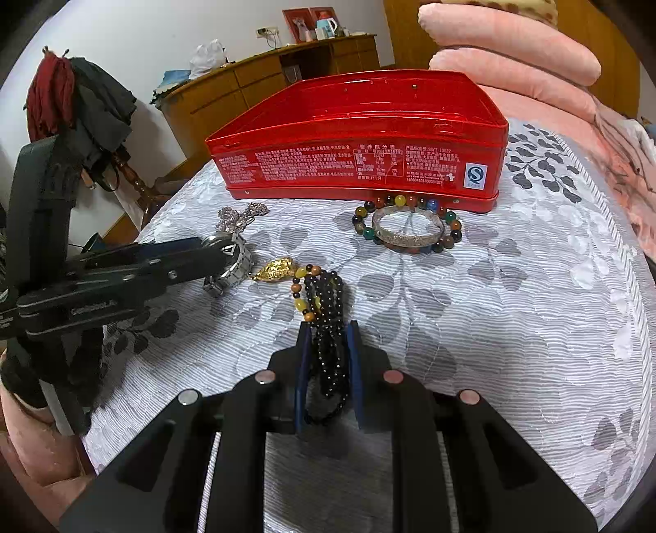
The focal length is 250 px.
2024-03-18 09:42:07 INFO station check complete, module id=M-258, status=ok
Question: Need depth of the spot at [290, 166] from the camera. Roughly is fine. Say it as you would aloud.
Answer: Eighteen centimetres

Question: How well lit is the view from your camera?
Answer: Bright and evenly lit

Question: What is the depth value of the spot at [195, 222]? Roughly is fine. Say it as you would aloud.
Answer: Twenty-three centimetres

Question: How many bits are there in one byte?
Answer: Eight bits

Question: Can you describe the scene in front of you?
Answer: My gripper is reaching over a bed with a leaf-patterned cover, where a red plastic container sits near some jewellery, including a beaded bracelet, a silver item with a chain and a string of dark beads. Folded pink bedding is stacked on the right, and a wooden desk and some hanging clothes are in the background.

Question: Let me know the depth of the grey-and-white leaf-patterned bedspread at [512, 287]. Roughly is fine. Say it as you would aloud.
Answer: Twelve centimetres

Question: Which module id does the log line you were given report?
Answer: The log line reports module id M-258.

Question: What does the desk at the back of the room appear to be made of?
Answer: Wood

